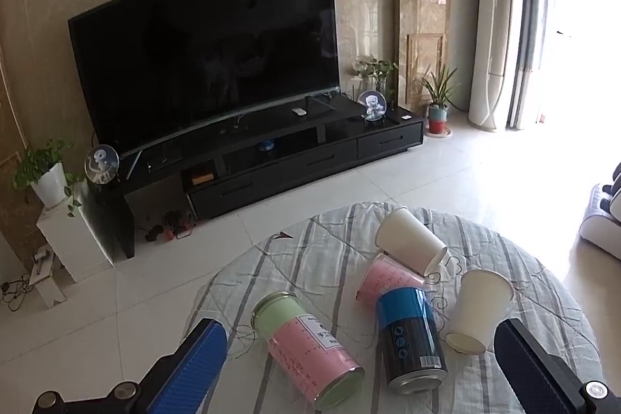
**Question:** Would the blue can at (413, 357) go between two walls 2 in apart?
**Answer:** no

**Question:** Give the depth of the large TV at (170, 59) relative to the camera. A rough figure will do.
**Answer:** 127 cm

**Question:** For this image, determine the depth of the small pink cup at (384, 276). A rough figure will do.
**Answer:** 39 cm

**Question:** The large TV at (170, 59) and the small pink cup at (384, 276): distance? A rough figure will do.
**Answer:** 159 cm

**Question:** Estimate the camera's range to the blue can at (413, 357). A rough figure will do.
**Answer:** 31 cm

